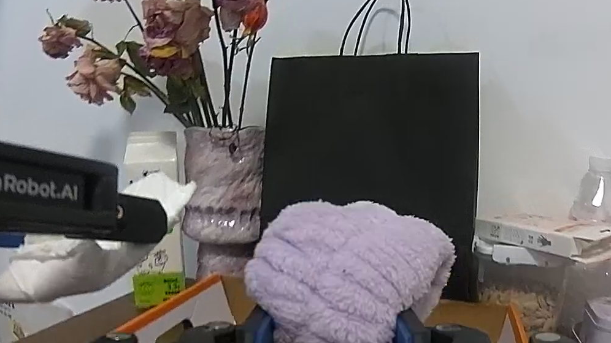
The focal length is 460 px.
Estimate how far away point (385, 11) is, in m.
0.590
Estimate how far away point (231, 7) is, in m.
0.459
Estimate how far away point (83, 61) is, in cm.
48.6
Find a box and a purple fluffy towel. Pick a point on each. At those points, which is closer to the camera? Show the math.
Box: at (558, 237), depth ≈ 41.7 cm
Purple fluffy towel: at (333, 272), depth ≈ 12.8 cm
Compare the depths: 12.8 < 41.7
Closer: purple fluffy towel
